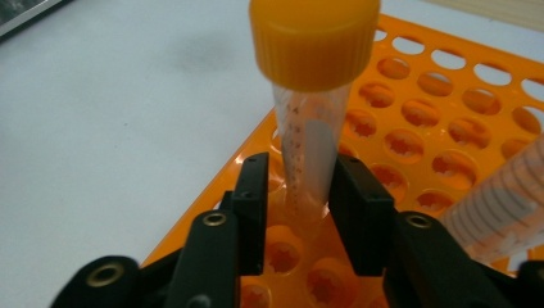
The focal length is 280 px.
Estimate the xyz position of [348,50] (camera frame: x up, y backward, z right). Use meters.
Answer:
(0.013, -0.036, 0.010)

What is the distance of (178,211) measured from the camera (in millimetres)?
163

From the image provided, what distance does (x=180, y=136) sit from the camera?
19.0cm

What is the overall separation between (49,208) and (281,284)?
0.16m

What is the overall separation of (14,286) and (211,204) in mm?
135

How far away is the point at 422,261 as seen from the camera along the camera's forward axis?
0.05 meters

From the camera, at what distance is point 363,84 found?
14.3 cm

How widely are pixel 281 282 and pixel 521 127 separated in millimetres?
129

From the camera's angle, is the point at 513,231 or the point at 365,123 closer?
the point at 513,231

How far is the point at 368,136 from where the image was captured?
12.9cm

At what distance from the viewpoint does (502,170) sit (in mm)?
58

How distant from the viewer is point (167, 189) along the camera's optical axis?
17.0cm

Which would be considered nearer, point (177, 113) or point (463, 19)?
point (177, 113)

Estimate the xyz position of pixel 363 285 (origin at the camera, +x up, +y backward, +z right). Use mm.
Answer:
(-46, -96, 32)

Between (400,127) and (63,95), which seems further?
(63,95)

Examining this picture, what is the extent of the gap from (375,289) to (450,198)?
0.05m

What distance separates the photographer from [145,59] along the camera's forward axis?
23.3 centimetres

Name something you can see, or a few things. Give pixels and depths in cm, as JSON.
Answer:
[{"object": "orange rack", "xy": [449, 135], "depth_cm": 12.7}, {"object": "orange-capped tube", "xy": [313, 109], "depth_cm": 4.8}]
